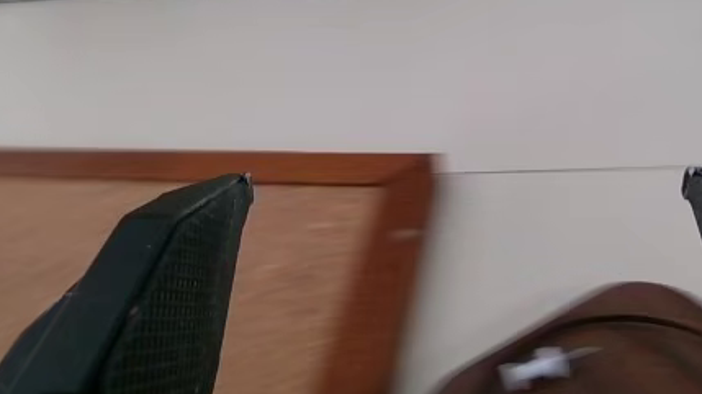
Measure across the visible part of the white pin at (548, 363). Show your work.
True span ~ 2.6 cm
Edge pixels: (502, 378), (594, 350)
Apparent span = sqrt((594 - 502)**2 + (378 - 350)**2) = 96 px
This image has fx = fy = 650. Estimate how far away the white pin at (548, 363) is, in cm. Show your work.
Depth = focal length * true span / apparent span = 650 * 2.6 / 96 = 17.6 cm
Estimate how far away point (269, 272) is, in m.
0.207
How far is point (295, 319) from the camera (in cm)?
19.1
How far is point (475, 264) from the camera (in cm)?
21.1
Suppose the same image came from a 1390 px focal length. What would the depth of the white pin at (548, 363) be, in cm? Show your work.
Depth = focal length * true span / apparent span = 1390 * 2.6 / 96 = 37.6 cm
